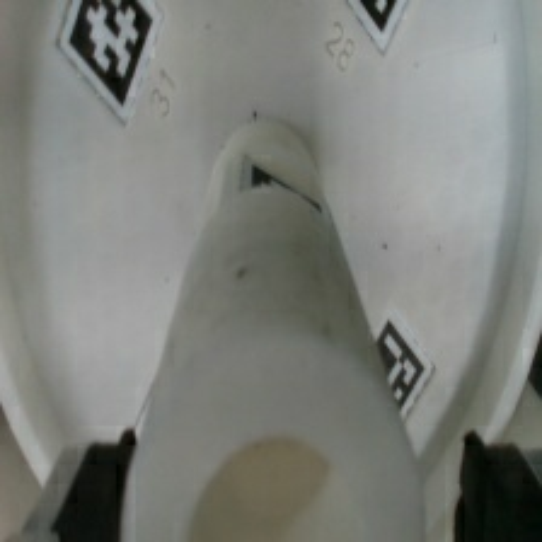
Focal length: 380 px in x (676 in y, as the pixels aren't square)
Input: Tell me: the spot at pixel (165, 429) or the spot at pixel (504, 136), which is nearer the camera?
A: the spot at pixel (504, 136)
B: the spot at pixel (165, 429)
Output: B
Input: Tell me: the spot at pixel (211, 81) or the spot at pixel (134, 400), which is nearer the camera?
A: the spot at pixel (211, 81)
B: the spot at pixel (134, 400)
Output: A
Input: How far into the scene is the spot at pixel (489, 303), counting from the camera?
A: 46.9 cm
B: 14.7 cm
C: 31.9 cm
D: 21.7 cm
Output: B
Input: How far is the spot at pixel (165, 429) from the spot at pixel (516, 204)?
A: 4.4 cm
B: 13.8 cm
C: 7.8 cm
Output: B
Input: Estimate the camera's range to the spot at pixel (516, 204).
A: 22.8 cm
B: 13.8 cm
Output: B
